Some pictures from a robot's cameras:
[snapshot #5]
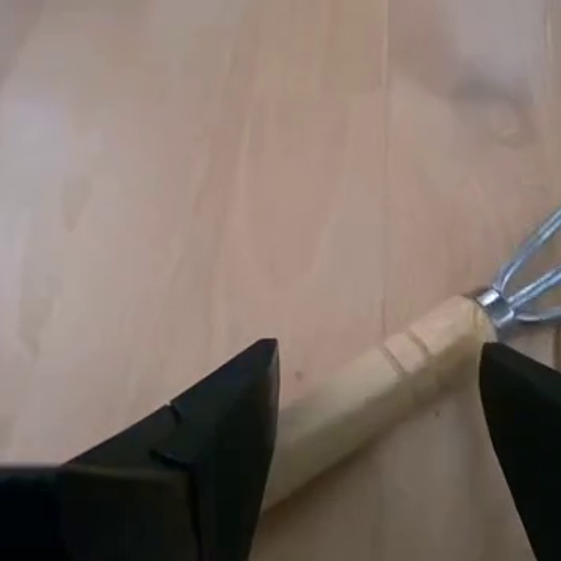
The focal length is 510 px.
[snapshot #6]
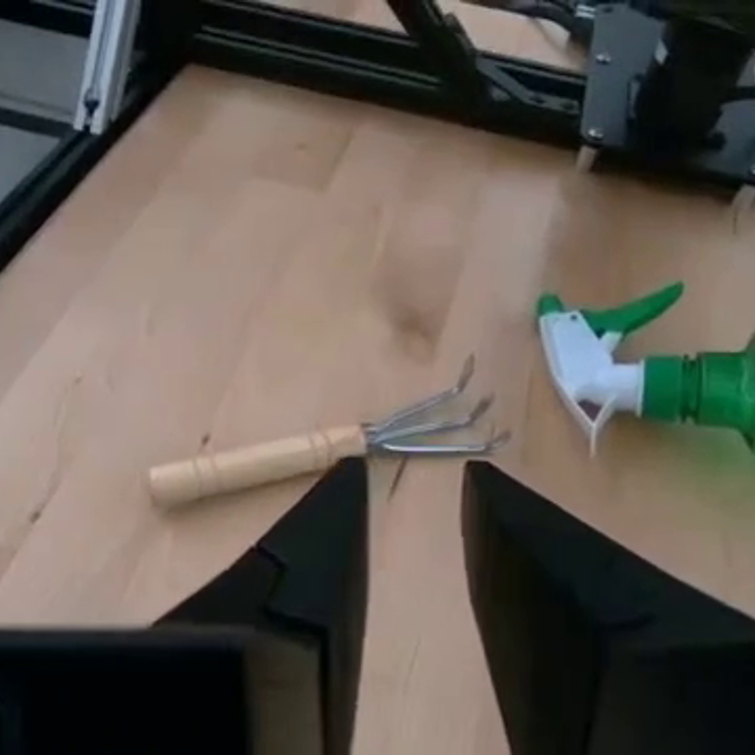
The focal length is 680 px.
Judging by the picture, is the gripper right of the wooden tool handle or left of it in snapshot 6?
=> right
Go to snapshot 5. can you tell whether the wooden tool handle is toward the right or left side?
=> right
